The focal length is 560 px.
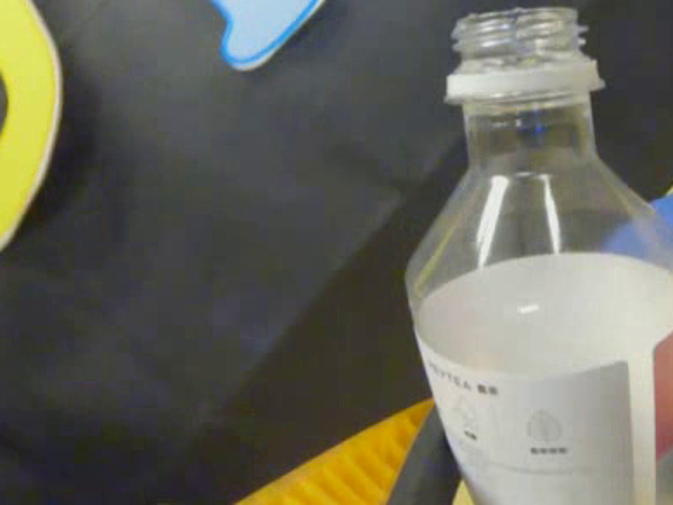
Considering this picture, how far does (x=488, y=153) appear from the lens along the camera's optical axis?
0.332 feet

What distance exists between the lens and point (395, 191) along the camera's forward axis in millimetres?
480

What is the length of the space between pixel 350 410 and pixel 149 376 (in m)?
0.22

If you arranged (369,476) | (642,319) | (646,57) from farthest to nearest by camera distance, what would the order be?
(646,57), (369,476), (642,319)

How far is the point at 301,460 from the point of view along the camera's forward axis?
0.56m

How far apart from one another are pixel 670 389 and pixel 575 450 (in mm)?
23

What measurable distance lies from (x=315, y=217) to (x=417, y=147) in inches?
4.56

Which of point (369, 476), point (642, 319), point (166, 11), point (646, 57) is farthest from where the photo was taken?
point (166, 11)

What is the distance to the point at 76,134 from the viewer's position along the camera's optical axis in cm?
54.7

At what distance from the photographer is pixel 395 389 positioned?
520mm

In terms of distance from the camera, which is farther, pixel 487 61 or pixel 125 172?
pixel 125 172

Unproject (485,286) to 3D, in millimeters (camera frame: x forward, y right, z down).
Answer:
(97, 26, 7)

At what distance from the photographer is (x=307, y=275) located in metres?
0.51

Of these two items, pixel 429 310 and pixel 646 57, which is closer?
pixel 429 310

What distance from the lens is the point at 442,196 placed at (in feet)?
1.55

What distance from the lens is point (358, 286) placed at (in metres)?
0.50

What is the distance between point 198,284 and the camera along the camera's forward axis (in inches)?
21.25

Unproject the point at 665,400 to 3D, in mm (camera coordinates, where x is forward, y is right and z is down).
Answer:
(92, 60, 36)

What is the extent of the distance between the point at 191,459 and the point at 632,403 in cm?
60.3

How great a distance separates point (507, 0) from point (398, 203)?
22.9 cm

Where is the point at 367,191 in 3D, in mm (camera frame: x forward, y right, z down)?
(486, 27, -61)

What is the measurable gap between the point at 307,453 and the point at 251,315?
175 millimetres

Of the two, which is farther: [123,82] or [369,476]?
[123,82]
